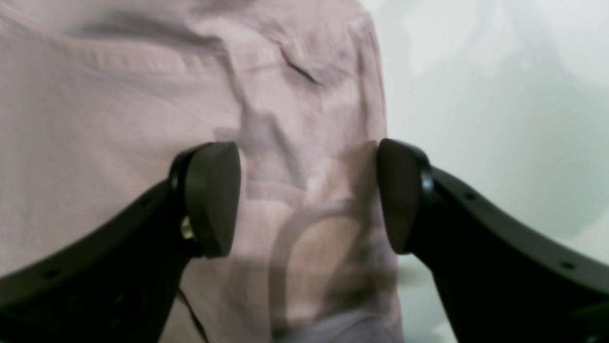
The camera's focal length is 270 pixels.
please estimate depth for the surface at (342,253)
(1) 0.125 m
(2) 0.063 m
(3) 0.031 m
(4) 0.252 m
(1)
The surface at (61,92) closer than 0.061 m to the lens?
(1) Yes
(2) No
(2)
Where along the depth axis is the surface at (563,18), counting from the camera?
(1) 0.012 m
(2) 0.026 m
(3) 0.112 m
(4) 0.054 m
(3)
